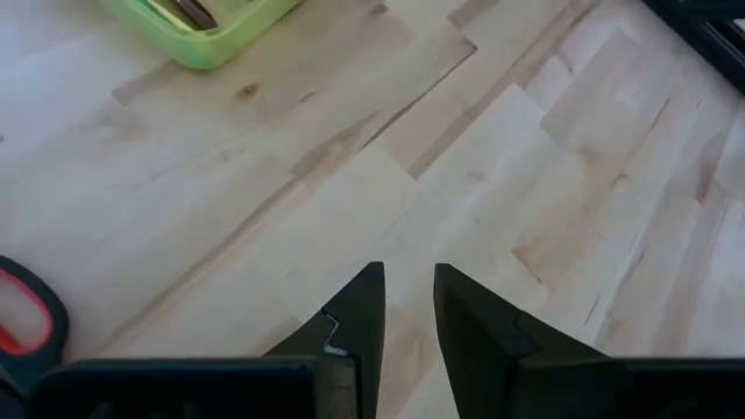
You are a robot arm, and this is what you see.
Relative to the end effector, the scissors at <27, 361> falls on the left.
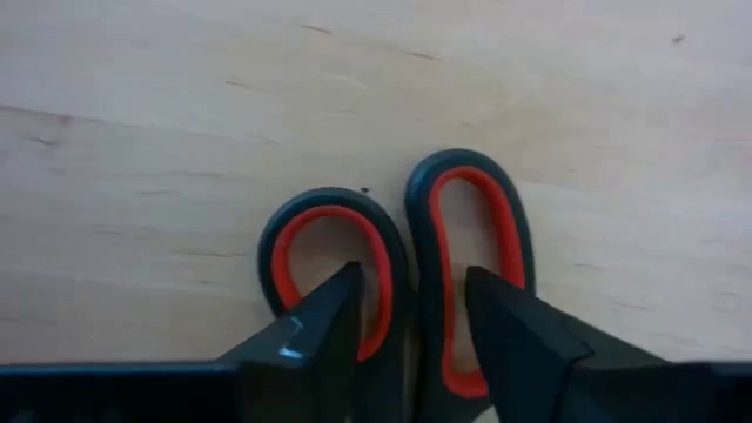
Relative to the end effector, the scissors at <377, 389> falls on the left.
